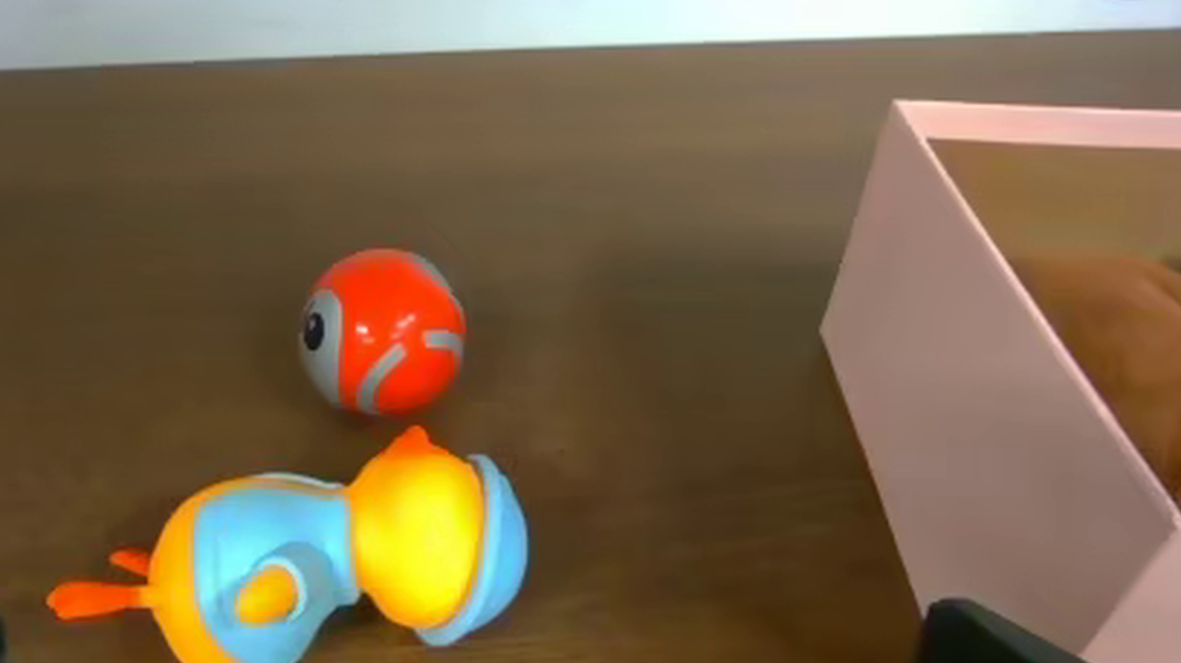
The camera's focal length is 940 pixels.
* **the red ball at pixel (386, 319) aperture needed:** 5.5 cm
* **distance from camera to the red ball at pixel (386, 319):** 31.1 cm
